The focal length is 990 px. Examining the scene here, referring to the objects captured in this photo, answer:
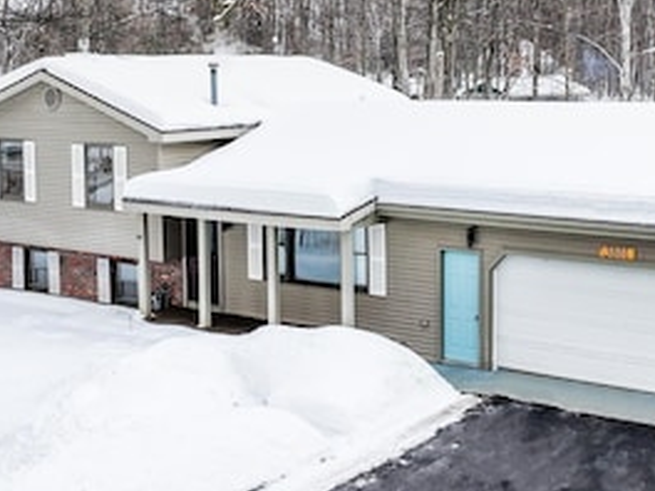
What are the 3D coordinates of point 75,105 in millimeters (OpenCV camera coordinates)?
(-4209, -2395, 17260)

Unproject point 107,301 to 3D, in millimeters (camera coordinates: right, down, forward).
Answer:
(-3700, 914, 17760)

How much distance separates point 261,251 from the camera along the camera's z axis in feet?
50.6

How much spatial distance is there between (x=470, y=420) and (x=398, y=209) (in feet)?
10.7

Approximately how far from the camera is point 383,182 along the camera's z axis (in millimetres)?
13519

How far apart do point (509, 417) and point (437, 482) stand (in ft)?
6.37

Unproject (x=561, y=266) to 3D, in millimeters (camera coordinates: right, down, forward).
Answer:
(2925, 269, 12217)

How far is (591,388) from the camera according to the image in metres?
12.1

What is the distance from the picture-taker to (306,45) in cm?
4357

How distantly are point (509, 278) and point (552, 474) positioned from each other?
350 cm

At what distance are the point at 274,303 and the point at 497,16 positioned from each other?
28.8 m

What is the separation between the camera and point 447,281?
13261mm

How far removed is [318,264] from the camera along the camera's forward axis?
1473 cm

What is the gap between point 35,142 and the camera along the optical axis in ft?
59.1

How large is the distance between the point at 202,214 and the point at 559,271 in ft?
17.5

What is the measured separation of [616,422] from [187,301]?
26.4 ft

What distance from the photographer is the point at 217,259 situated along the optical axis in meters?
16.4

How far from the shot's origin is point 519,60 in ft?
155
